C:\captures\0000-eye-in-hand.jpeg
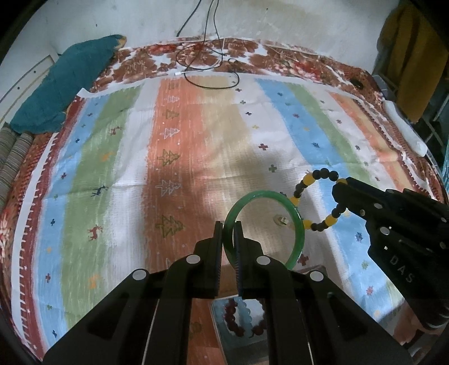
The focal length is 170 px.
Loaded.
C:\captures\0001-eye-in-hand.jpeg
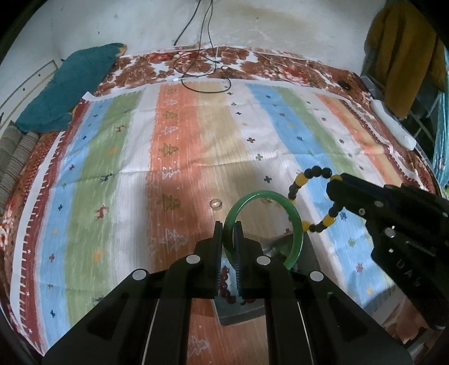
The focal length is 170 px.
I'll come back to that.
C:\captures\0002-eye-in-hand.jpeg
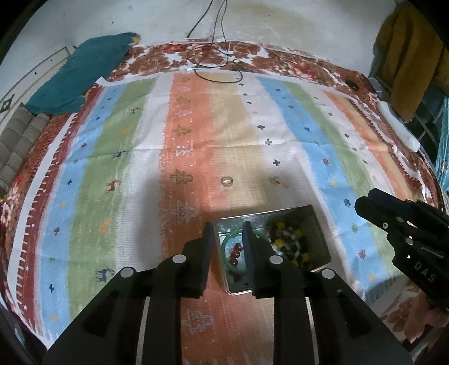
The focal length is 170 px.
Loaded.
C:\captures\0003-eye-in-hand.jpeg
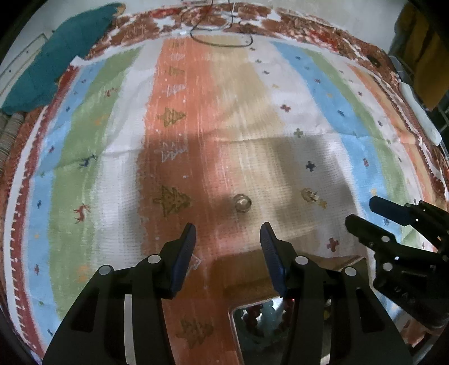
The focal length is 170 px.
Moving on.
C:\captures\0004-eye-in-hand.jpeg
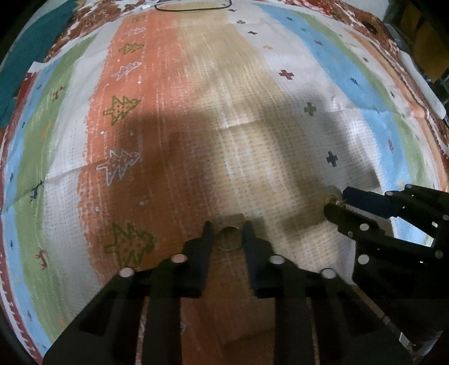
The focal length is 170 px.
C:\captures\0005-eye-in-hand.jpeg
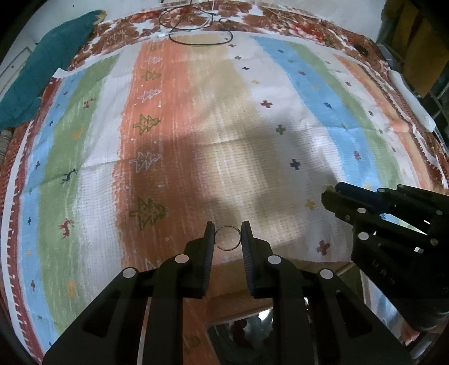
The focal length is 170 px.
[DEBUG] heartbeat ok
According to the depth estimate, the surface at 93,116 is 8.6 in from the camera.
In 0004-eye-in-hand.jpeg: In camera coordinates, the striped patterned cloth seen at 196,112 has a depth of 5.7 in.
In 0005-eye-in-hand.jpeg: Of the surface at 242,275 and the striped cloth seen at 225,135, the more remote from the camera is the striped cloth seen at 225,135.
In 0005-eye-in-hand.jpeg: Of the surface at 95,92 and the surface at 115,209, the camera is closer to the surface at 115,209.
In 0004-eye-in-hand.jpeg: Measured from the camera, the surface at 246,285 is 4.4 in away.
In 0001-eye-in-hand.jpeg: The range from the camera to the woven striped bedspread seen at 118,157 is 12.8 in.
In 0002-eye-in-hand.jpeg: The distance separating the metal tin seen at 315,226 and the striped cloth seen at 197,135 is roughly 11.6 in.
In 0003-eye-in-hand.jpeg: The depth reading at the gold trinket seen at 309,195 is 8.3 in.
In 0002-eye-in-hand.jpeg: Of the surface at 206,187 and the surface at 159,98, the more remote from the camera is the surface at 159,98.
